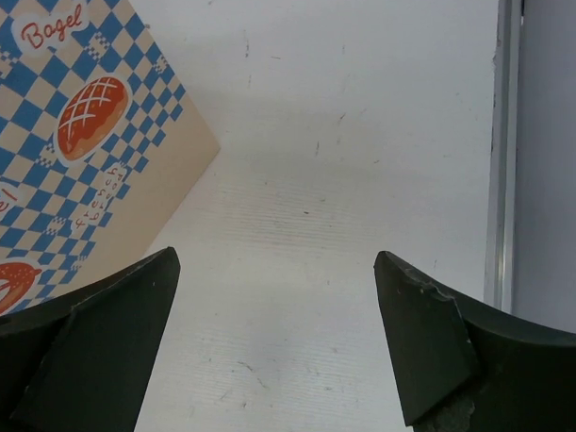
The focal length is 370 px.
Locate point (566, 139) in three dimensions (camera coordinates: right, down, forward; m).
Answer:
(0.277, -0.077, 0.361)

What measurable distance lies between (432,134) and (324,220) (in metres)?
0.15

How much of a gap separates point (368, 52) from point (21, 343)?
42.0 centimetres

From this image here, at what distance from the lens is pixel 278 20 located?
0.41 metres

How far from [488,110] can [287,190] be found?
0.791ft

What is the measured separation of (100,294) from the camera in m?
0.09

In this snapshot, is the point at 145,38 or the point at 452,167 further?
the point at 452,167

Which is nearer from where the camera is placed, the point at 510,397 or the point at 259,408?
the point at 510,397

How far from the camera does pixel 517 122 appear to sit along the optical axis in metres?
0.42

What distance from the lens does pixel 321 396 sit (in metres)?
0.36

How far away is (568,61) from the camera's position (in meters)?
0.37

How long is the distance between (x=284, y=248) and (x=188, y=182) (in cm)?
11.5

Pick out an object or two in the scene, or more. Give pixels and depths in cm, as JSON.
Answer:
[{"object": "metal rail", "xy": [504, 146], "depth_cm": 40.9}]

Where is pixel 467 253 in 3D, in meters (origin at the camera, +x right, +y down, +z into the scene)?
(0.187, 0.039, 0.382)

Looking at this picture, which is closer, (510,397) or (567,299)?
(510,397)

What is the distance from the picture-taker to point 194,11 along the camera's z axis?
1.329ft

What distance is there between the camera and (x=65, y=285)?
0.26 meters

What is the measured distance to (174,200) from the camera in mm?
357
